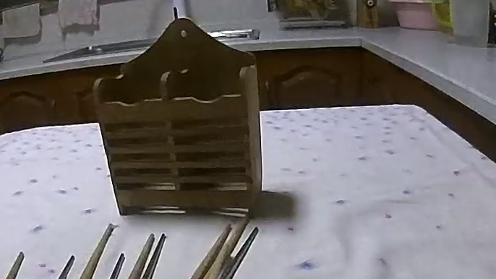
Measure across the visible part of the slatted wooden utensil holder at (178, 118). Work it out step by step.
Actual span ≈ 18.8 cm
Opposite edges: (174, 22), (180, 210)
Span in pixels = √((180 - 174)² + (210 - 22)²) = 188 px
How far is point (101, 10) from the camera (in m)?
1.95
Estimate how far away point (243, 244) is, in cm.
36.9
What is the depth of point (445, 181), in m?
0.43
